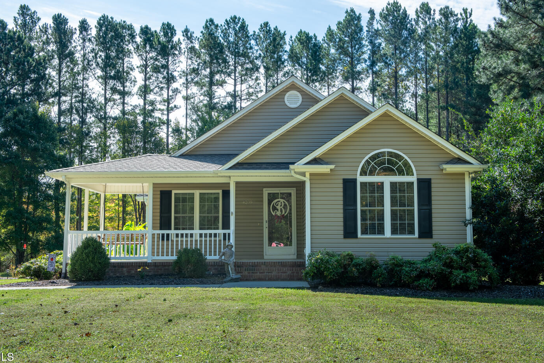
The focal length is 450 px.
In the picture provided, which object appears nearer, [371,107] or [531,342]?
[531,342]

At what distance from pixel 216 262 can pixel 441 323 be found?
7.38 m

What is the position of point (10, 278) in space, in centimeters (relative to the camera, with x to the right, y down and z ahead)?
(-907, 335, 1577)

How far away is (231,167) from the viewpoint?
12.4 m

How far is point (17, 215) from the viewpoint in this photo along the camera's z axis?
2234 cm

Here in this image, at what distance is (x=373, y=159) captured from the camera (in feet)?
37.2

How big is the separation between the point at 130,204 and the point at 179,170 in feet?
76.3

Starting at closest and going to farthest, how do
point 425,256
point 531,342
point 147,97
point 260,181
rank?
point 531,342
point 425,256
point 260,181
point 147,97

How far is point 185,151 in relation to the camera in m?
15.6

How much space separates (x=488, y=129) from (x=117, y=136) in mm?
23147

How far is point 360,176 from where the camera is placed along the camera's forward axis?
37.1ft

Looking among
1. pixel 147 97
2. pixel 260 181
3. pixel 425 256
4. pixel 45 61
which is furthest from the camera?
pixel 147 97

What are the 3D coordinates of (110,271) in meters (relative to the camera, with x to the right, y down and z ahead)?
(-4.43, 2.46, 12.42)

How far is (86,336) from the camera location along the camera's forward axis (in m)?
5.75

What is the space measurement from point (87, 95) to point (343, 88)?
23.6 meters

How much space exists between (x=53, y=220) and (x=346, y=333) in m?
21.5

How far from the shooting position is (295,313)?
23.0 feet

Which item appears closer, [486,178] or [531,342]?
[531,342]

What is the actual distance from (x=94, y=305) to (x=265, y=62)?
86.5 feet

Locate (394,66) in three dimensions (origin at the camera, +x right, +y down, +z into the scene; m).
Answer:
(8.74, -8.22, 32.15)

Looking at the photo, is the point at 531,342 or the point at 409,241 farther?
the point at 409,241

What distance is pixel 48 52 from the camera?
1213 inches

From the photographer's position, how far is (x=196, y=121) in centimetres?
3192
